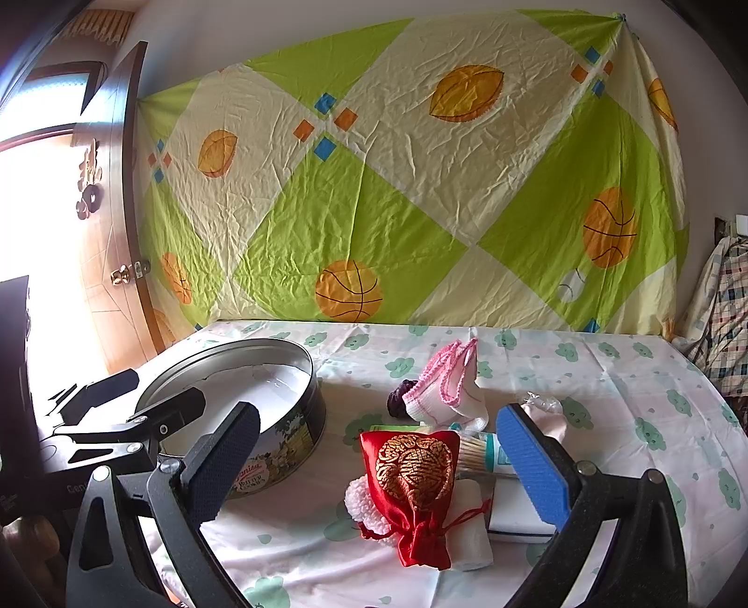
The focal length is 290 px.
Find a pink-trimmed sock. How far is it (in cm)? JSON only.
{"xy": [447, 391], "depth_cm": 27.2}
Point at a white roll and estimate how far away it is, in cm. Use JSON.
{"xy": [472, 529], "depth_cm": 16.4}
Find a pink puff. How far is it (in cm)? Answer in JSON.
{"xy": [363, 505], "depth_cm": 19.3}
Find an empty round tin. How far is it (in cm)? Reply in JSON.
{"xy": [285, 423], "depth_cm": 25.5}
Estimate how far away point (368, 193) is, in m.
0.489
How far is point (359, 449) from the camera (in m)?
0.298
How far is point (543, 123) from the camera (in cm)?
35.2
